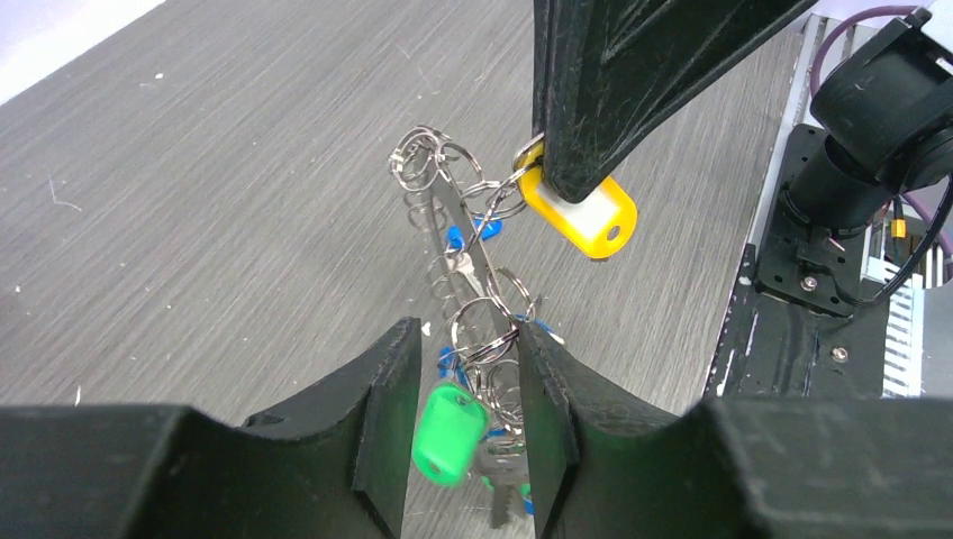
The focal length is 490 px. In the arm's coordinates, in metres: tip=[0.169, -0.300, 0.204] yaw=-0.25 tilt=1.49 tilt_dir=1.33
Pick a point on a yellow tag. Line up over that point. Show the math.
Yellow tag: pixel (593, 221)
Spot straight below the gripper: (477, 474)
Error right in the picture: about 0.037 m
Error up in the picture: about 0.024 m
Picture right, in the arm's axes = (cos(yaw), sin(yaw)) = (cos(-0.25), sin(-0.25)) = (0.969, -0.247)
Picture up, in the arm's axes = (-sin(yaw), cos(yaw)) = (0.247, 0.969)
Move = error right * picture right + error up * picture up = 0.037 * (0.969, -0.247) + 0.024 * (0.247, 0.969) = (0.042, 0.014) m
Target = tip + move = (0.169, -0.300) + (0.042, 0.014) = (0.211, -0.286) m
Distance to move = sqrt(0.042^2 + 0.014^2) = 0.044 m
Already lined up (within 0.02 m)? 0.044 >= 0.02, so no
